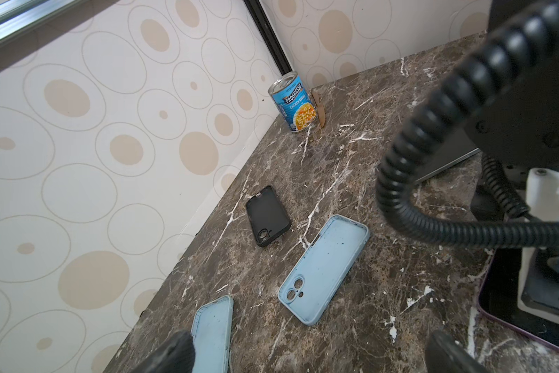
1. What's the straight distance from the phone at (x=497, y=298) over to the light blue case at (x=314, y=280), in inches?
8.0 inches or so.
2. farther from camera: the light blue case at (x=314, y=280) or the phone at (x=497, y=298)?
It would be the light blue case.
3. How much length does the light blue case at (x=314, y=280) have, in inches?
I'd say 6.0 inches.
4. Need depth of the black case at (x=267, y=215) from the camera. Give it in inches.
It's 18.4 inches away.
